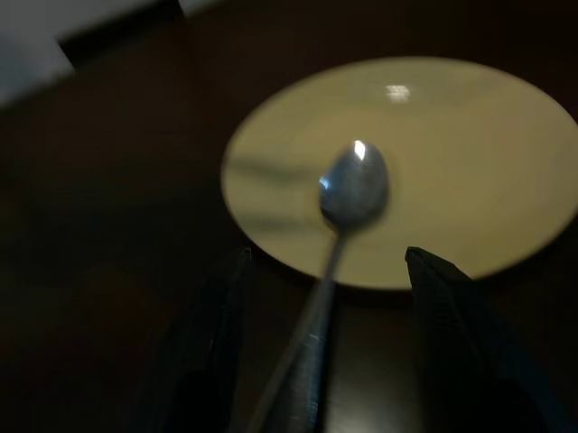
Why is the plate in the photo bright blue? The plate is not bright blue; it is a pale yellow or cream colour.
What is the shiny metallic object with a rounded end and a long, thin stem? A metal spoon.
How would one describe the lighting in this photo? The photo is dimly lit, with much of the scene in deep shadow.
Please determine how far apart the spot at [312, 339] and the surface at [554, 207] are. Use mm. Just the number. 123
Verify: the spot at [312, 339] has smaller depth from the camera than the surface at [371, 202]. Yes
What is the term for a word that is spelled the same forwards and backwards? Such a word is called a palindrome.
